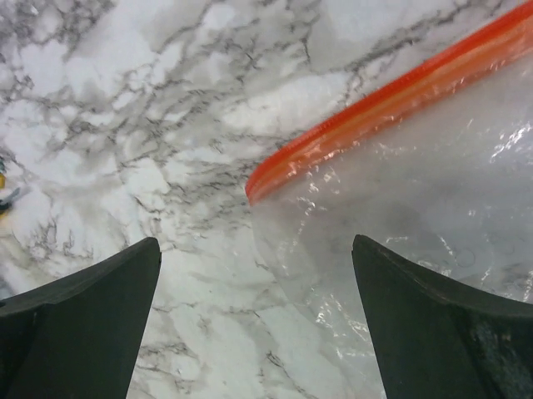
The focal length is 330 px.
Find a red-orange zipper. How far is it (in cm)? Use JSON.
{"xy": [504, 41], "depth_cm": 12.2}
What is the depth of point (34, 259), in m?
0.36
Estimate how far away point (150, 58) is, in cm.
20.9
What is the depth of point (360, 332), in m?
0.19
